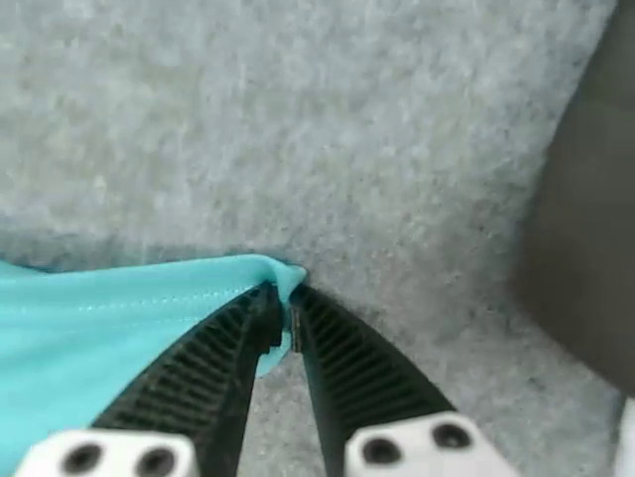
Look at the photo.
* **camera-to-spot at 100,102 distance:** 101 mm.
* **the teal cloth at pixel 100,309 distance from viewpoint:** 119 mm.
* **point-to-point distance the teal cloth at pixel 100,309–the spot at 516,120:** 112 mm.
* **the spot at 53,187 to the spot at 397,198 dist:** 83 mm.
* **measured depth of the spot at 53,187:** 109 mm.
* **distance between the spot at 350,361 and the spot at 245,281:** 36 mm.
* **the spot at 376,104 distance to camera:** 100 mm.
